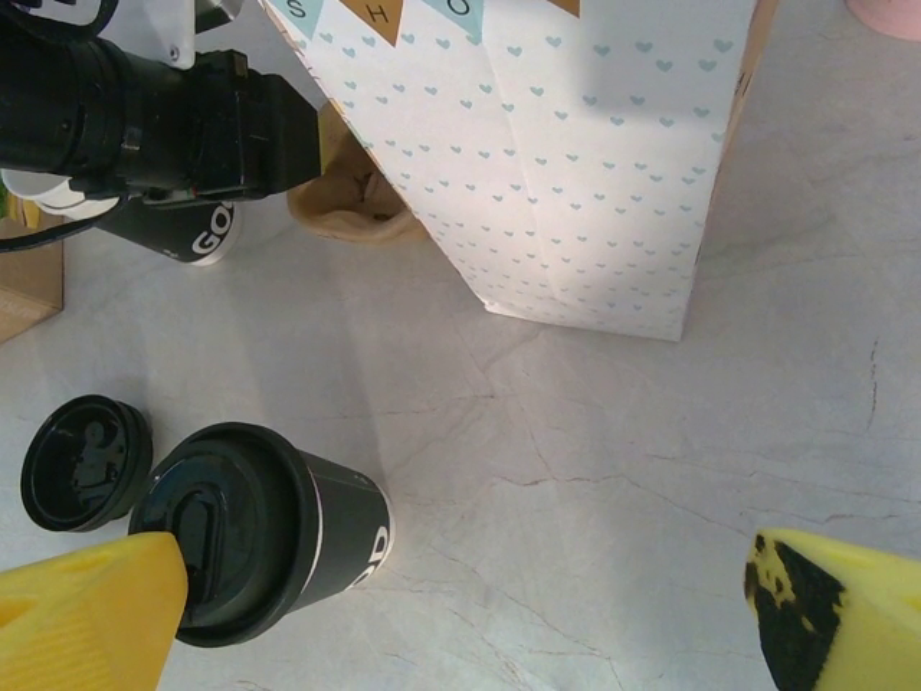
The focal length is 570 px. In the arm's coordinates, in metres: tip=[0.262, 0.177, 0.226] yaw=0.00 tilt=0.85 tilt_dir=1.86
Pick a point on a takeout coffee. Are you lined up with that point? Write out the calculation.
Takeout coffee: pixel (268, 534)
Spot straight below the gripper: (595, 552)
Error right in the image ~ -0.108 m
Error up in the image ~ 0.008 m
Image right, in the arm's axes = (cos(yaw), sin(yaw)) = (cos(0.00), sin(0.00)) = (1.000, 0.000)
Image up, in the arm's axes = (-sin(yaw), cos(yaw)) = (0.000, 1.000)
Move = error right * image right + error up * image up = -0.108 * (1.000, 0.000) + 0.008 * (0.000, 1.000) = (-0.108, 0.008) m
Goal = tip + move = (0.262, 0.177) + (-0.108, 0.008) = (0.154, 0.185) m
Distance to move = sqrt((-0.108)**2 + 0.008**2) = 0.108 m
Lined up (within 0.02 m)? 0.108 >= 0.02, so no
